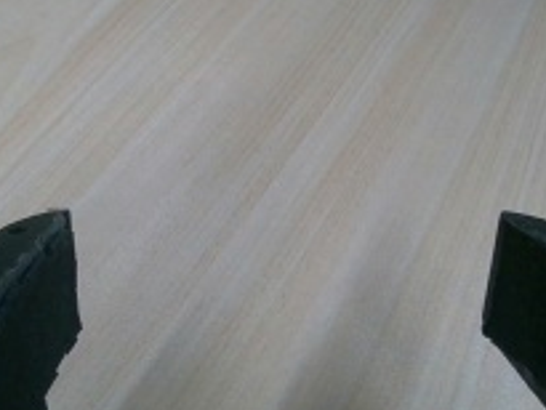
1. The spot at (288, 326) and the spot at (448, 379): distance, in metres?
0.038 m or so.
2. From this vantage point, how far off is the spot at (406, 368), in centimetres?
Around 13.5 cm.
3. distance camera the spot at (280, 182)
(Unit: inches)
Roughly 6.2 in.
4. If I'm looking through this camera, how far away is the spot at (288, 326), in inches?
Approximately 5.4 in.
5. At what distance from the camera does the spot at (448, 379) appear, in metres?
It's 0.135 m away.
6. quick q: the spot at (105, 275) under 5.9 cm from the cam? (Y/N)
N
